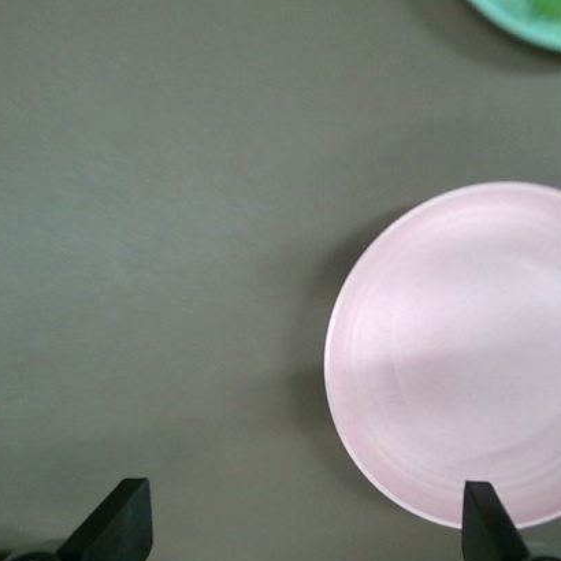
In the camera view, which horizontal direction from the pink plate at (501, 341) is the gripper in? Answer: left
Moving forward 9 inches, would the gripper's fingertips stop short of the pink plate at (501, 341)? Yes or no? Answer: no
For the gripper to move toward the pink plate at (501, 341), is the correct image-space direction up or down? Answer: up
